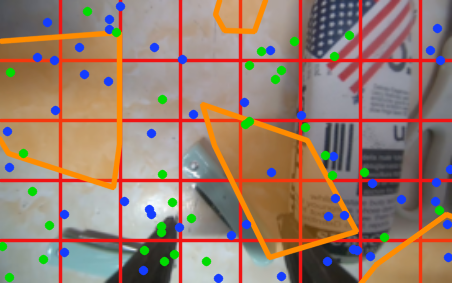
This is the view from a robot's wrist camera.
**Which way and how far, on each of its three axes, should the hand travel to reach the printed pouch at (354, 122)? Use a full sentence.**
For the tool tip to get to the printed pouch at (354, 122), move it 6.8 centimeters to the right, 5.7 centimeters up and 1.8 centimeters forward.

